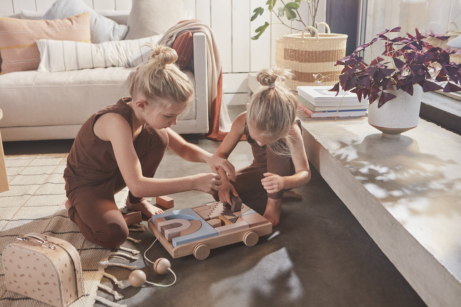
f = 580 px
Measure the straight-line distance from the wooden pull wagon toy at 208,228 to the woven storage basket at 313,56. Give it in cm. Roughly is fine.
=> That's roughly 133 centimetres.
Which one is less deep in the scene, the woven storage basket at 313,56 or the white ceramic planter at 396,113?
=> It's the white ceramic planter.
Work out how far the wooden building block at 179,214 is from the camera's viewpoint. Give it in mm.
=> Roughly 2093 millimetres from the viewpoint.
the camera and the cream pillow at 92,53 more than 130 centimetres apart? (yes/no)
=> Yes
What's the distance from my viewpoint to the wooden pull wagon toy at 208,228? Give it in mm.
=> 1994 millimetres, roughly.
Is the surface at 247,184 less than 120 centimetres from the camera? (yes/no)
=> No
